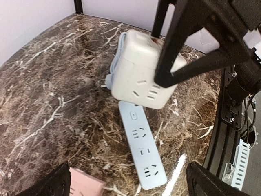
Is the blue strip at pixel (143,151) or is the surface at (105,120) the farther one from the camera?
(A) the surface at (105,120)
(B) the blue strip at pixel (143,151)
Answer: (A) the surface at (105,120)
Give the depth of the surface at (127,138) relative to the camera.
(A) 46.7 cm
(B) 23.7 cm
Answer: (B) 23.7 cm
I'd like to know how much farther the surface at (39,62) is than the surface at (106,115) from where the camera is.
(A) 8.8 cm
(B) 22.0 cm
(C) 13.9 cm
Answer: (A) 8.8 cm
